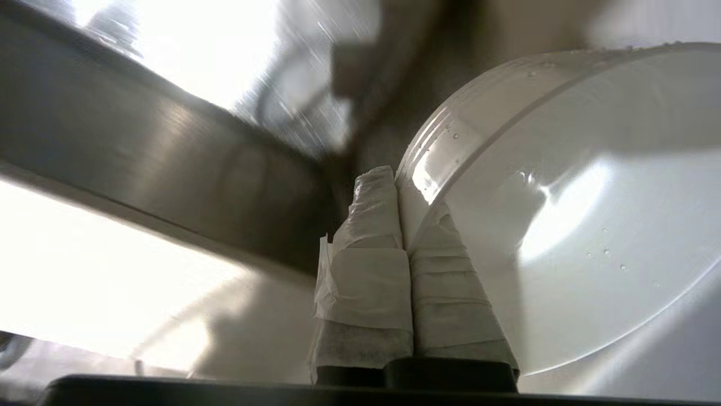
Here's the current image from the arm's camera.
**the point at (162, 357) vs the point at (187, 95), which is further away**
the point at (187, 95)

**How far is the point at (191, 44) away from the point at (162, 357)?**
28.1cm

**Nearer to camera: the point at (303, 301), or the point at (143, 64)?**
the point at (303, 301)

